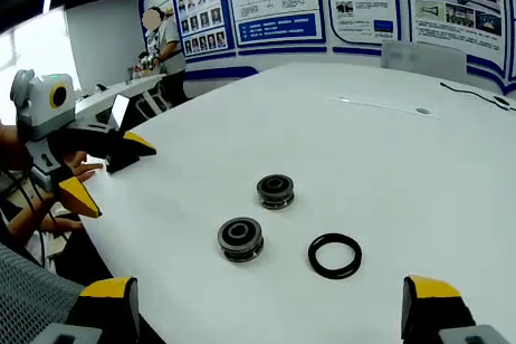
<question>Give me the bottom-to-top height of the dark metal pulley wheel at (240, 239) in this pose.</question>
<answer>0.021 metres</answer>
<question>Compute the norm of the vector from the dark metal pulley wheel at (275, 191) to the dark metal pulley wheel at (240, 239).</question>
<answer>0.073 metres</answer>
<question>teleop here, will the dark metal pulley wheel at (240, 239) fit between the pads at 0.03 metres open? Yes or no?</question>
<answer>No</answer>
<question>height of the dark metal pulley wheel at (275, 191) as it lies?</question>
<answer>0.021 metres</answer>
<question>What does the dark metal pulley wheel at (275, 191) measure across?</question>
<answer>0.039 metres</answer>
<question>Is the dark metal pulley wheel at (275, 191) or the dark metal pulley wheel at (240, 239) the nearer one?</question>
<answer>The dark metal pulley wheel at (240, 239)</answer>
